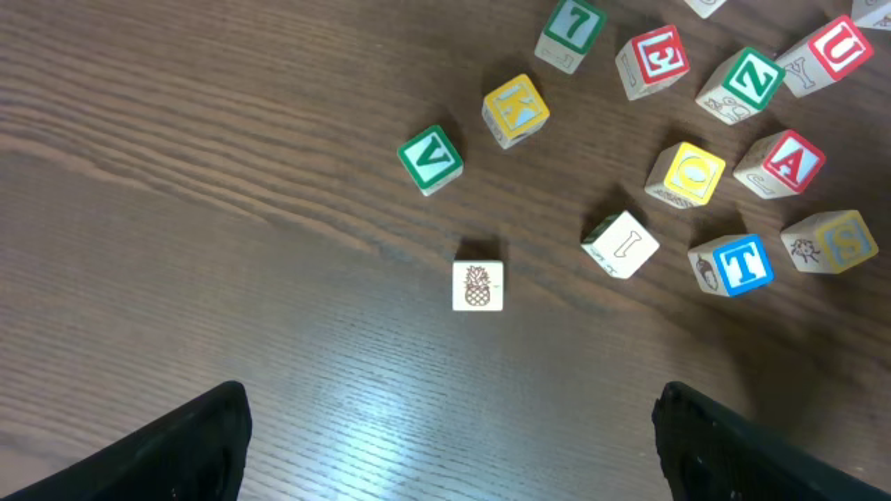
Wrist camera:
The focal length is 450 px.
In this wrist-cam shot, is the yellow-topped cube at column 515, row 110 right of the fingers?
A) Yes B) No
A) Yes
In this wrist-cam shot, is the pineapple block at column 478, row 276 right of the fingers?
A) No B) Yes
B) Yes
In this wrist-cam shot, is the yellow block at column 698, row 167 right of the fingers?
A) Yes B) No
A) Yes
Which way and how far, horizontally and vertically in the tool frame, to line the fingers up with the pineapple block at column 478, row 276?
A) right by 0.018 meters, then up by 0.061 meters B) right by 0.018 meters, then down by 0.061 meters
B) right by 0.018 meters, then down by 0.061 meters
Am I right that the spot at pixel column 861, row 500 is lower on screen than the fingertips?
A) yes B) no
A) yes
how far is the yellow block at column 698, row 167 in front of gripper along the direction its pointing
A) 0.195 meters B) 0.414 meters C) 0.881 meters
A) 0.195 meters
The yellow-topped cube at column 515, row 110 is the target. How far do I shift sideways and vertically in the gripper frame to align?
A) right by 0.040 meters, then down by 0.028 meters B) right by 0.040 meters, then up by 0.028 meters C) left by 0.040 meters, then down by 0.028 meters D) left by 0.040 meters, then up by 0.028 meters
B) right by 0.040 meters, then up by 0.028 meters
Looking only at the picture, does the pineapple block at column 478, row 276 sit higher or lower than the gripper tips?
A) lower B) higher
B) higher
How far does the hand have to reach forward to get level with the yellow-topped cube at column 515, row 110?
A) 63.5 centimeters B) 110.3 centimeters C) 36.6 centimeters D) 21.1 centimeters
D) 21.1 centimeters
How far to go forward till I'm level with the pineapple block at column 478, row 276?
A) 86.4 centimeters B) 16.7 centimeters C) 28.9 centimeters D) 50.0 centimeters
B) 16.7 centimeters
